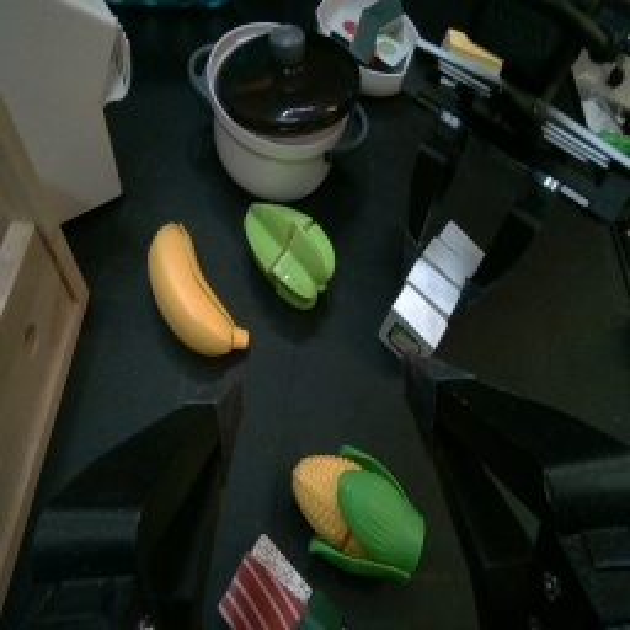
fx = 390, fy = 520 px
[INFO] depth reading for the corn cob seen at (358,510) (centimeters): 22.0
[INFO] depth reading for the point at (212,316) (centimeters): 26.9
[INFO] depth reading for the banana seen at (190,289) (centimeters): 26.7
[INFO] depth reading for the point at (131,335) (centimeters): 28.1
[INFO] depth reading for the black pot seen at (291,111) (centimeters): 29.5
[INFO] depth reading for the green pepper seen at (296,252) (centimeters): 29.2
